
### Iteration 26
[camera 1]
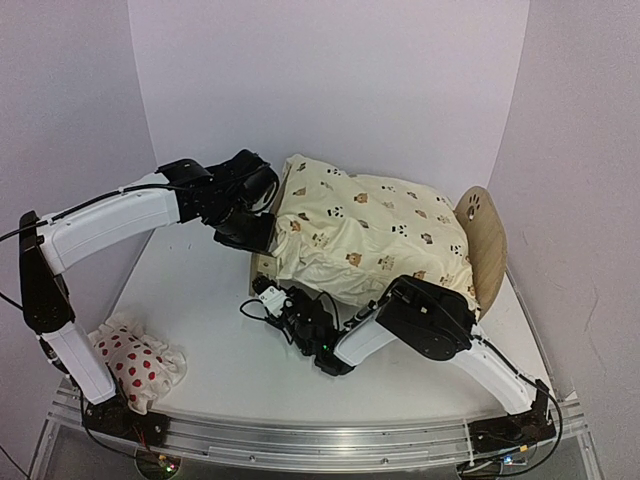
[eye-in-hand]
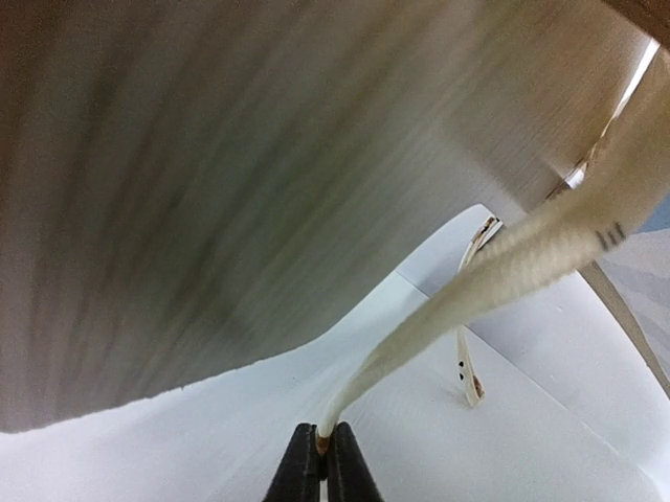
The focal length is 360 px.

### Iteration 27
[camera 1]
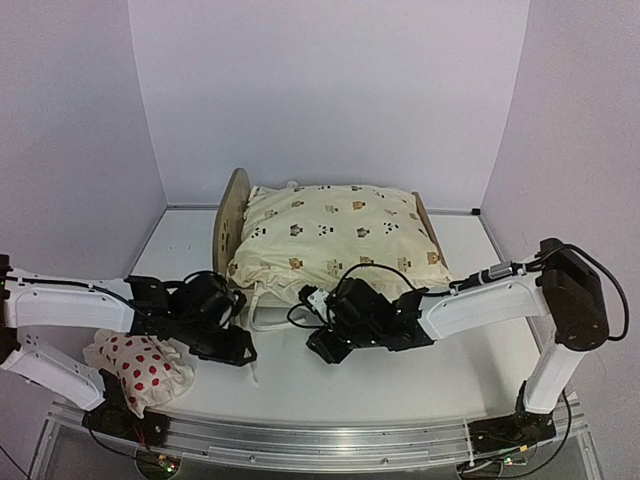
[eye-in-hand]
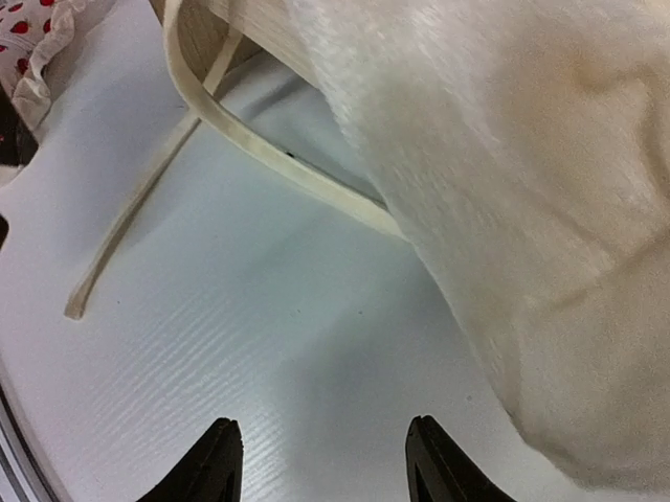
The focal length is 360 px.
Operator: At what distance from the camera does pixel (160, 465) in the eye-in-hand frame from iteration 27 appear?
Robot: Around 0.145 m.
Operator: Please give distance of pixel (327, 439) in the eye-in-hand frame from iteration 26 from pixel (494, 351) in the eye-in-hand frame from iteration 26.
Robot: Around 0.389 m.
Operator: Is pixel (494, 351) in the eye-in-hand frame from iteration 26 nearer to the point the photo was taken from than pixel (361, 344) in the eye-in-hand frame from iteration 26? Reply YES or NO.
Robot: NO.
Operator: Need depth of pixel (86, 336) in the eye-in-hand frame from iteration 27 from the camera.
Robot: Around 0.165 m.
